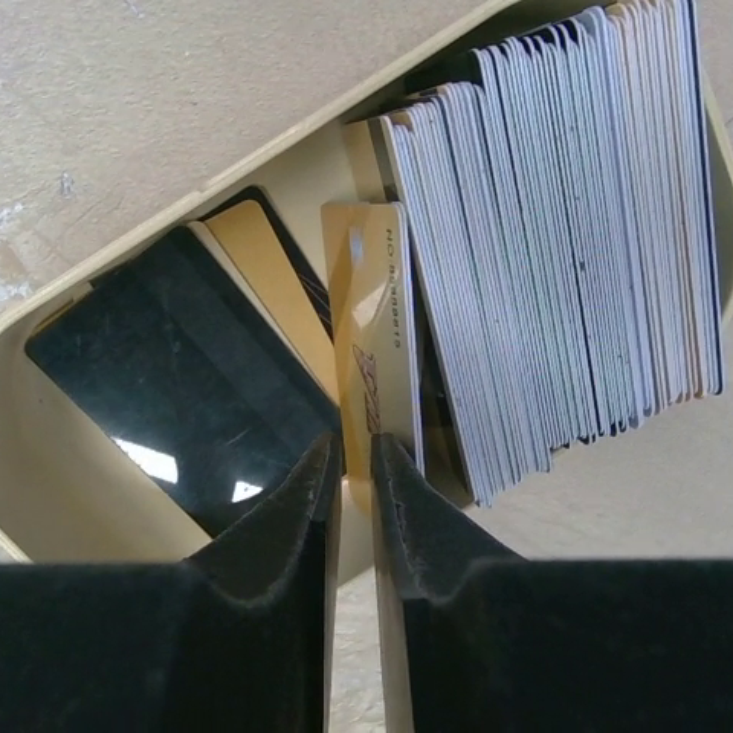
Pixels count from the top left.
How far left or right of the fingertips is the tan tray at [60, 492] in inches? left by 3.1 inches
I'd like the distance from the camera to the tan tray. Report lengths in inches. 6.9 inches
